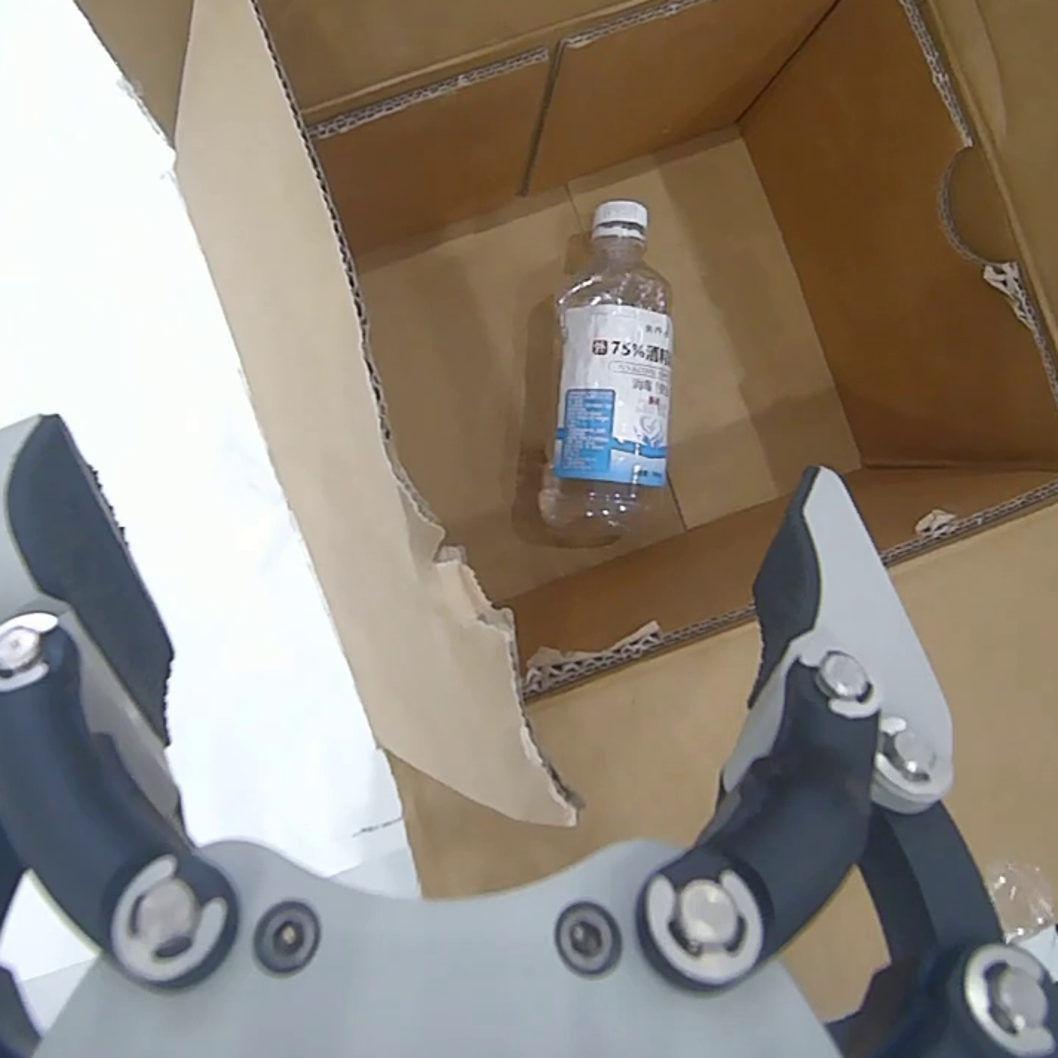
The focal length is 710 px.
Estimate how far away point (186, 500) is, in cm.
42.4
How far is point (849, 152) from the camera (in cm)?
34.1
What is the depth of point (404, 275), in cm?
41.9
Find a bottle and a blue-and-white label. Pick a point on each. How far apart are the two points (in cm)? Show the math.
Bottle: pixel (607, 466), depth ≈ 35.4 cm
Blue-and-white label: pixel (613, 385), depth ≈ 35.8 cm
Offset across the image ≈ 4.1 cm
Depth offset = 35.8 - 35.4 = 0.4 cm
Straight-line distance = √(offset across the image² + depth offset²) = √(4.1² + 0.4²) = 4.1 cm
